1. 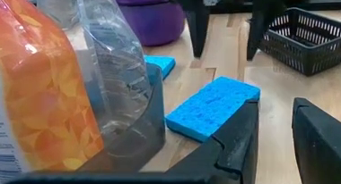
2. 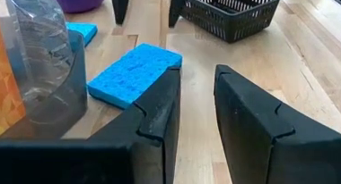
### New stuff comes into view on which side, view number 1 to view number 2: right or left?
right

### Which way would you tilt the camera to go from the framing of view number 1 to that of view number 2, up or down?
down

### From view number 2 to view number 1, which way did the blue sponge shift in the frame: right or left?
right

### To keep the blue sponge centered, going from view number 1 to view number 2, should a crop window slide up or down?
up

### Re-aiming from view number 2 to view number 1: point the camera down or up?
up

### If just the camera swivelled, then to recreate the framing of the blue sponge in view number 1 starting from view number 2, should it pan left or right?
left

